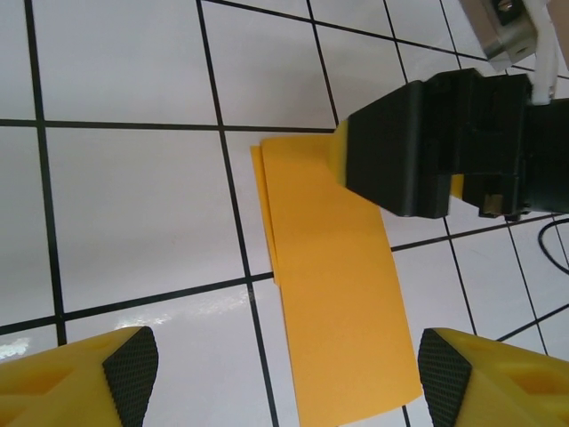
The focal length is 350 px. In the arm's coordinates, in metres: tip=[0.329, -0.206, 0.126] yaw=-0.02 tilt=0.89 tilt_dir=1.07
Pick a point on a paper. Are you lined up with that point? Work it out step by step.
Paper: at (352, 358)
Spot straight below the gripper: (181, 332)
Error right in the image ≈ 0.117 m
Error up in the image ≈ -0.018 m
Image right, in the arm's axes = (cos(yaw), sin(yaw)) = (cos(-0.02), sin(-0.02)) = (1.000, -0.020)
Image up, in the arm's axes = (-sin(yaw), cos(yaw)) = (0.020, 1.000)
Move = error right * image right + error up * image up = 0.117 * (1.000, -0.020) + (-0.018) * (0.020, 1.000) = (0.117, -0.020) m
New position = tip + move = (0.329, -0.206) + (0.117, -0.020) = (0.446, -0.226) m
Length of the move = sqrt(0.117^2 + (-0.020)^2) = 0.119 m
Lined up (within 0.02 m)? 0.119 >= 0.02, so no
